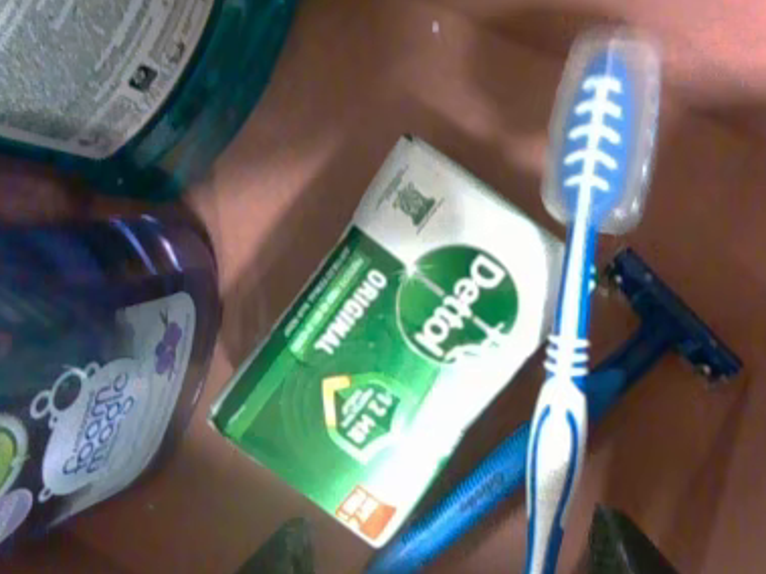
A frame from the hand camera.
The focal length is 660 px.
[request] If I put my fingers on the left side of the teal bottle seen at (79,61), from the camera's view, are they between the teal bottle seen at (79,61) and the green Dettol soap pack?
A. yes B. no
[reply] B. no
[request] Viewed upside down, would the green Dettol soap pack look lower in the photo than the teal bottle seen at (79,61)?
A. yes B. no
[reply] B. no
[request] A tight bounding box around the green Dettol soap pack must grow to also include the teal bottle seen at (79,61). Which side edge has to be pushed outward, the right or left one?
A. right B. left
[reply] B. left
